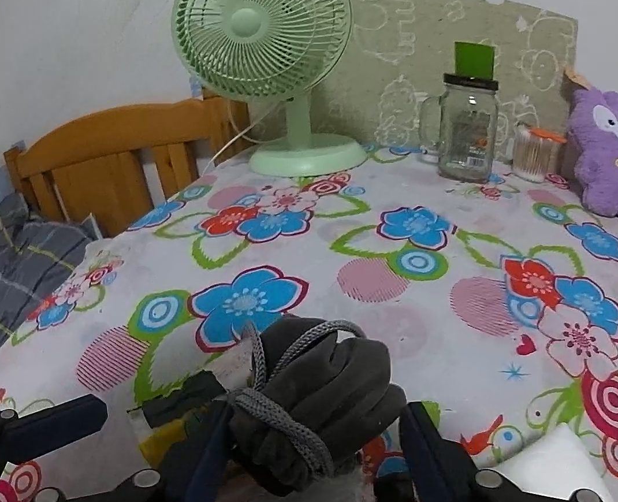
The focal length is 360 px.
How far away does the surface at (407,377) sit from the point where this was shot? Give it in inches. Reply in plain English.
It's 7.3 in away.
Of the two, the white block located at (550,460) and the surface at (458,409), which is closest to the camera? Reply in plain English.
I'd say the white block located at (550,460).
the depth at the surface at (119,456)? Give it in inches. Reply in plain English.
Around 5.9 in.
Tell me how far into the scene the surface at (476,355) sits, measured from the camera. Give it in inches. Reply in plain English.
Looks like 7.6 in.
